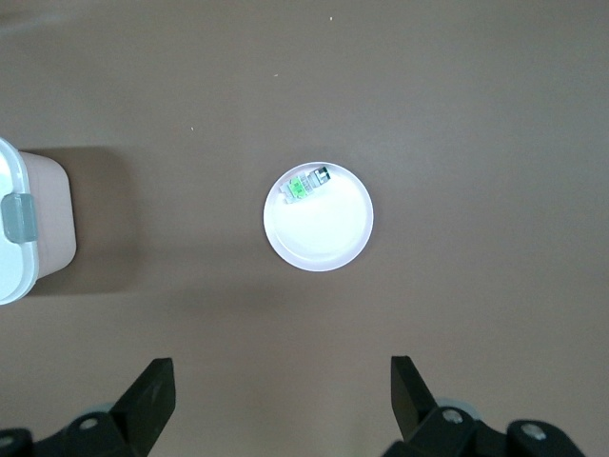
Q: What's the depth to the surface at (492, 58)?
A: 605mm.
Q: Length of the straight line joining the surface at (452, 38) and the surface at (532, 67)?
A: 142mm.
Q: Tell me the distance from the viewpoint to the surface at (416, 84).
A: 612mm.
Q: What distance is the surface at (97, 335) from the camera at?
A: 666mm.
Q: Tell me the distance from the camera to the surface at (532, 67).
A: 605mm.
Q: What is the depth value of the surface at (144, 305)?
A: 659mm.
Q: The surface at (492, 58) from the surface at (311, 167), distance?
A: 350mm.
